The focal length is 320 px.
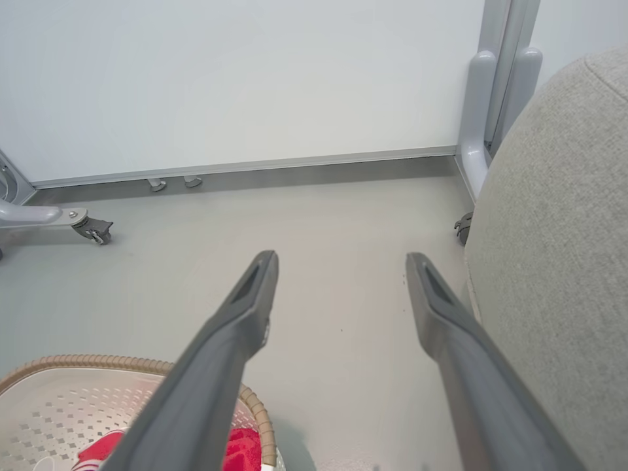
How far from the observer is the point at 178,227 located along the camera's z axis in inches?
26.05

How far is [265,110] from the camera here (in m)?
0.563

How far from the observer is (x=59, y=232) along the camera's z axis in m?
0.716

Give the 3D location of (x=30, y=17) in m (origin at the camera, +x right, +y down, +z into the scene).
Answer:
(-0.439, -0.337, 0.486)

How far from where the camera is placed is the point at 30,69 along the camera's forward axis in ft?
1.793

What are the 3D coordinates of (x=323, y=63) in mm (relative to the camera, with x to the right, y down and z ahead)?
(15, -269, 498)

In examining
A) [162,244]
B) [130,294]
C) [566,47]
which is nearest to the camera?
[566,47]

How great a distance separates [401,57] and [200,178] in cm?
50.9

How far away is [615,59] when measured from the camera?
18.2 centimetres

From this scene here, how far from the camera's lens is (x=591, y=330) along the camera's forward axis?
0.138m

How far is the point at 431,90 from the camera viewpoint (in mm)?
508

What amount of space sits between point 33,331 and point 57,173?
354mm

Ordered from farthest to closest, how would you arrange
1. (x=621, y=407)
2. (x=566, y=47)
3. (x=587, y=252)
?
(x=566, y=47)
(x=587, y=252)
(x=621, y=407)

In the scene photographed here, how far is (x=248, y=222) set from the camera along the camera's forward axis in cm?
63.2

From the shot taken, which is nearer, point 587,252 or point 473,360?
point 473,360

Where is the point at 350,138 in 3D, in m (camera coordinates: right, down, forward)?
(0.068, -0.178, 0.584)

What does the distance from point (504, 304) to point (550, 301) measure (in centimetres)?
6.4

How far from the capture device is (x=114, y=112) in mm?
593

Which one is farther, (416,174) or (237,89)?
(416,174)

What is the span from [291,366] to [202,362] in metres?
0.377

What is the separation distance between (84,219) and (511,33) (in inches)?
30.93

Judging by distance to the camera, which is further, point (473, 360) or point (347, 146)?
point (347, 146)

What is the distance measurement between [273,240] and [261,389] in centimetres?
25.8
